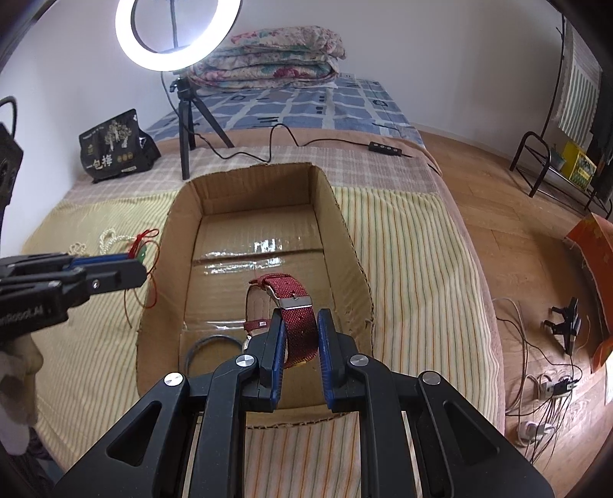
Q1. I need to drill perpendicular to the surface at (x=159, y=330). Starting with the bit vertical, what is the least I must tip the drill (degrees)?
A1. 84°.

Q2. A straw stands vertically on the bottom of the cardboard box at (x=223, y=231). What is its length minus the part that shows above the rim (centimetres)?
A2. 5.5 cm.

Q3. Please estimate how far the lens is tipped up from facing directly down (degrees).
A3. 39°.

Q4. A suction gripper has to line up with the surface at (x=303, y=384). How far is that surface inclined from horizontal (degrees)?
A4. 4°.

